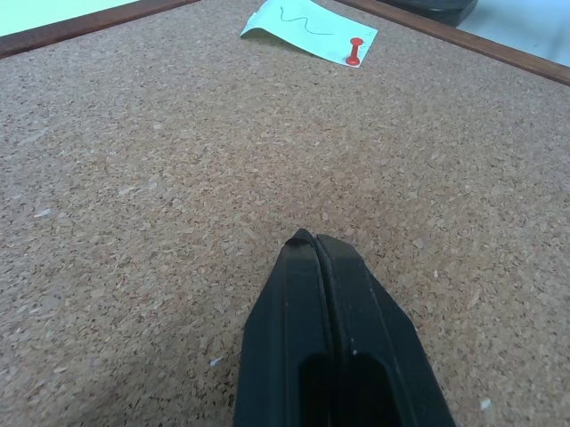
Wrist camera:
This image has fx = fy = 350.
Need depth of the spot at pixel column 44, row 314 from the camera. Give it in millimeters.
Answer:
~91 millimeters.
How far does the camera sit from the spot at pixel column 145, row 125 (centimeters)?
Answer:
~14.2 centimeters.
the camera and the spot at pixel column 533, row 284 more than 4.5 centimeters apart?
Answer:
Yes.
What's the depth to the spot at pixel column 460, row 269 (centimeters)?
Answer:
~10.9 centimeters.
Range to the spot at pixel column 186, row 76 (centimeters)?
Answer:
~16.9 centimeters.
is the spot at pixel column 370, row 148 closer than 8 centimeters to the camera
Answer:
No.
